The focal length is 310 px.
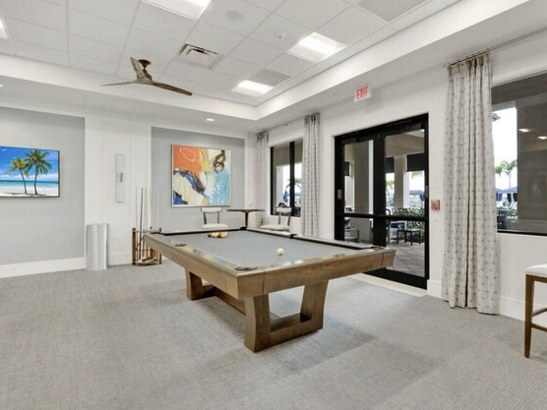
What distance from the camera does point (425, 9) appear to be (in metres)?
3.19

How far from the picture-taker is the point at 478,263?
3279 millimetres

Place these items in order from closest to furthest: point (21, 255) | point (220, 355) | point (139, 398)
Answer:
point (139, 398), point (220, 355), point (21, 255)

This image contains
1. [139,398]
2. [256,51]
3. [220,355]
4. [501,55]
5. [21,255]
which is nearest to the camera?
[139,398]

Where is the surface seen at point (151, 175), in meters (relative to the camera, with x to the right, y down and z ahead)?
(-2.49, -0.61, 6.55)

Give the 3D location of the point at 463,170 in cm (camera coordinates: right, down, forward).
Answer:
(217, -39, 344)

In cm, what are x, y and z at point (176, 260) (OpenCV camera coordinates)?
(-82, 47, 270)

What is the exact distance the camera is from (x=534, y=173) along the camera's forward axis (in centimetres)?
324

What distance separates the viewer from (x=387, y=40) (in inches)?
149

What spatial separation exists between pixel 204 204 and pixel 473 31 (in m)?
5.63

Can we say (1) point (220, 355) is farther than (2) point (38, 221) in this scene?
No

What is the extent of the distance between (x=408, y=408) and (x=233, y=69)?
15.3 feet

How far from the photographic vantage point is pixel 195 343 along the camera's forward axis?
8.70 feet

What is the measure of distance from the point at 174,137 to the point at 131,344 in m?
5.02

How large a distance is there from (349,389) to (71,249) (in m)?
5.63

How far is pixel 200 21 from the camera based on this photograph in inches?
140

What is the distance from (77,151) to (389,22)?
5.54 m

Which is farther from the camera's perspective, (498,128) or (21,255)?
(21,255)

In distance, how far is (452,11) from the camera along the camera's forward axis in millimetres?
3105

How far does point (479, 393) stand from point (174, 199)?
6.07 meters

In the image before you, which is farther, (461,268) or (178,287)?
(178,287)

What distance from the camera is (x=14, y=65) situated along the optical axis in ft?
14.8

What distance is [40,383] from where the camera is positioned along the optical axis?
6.92 ft
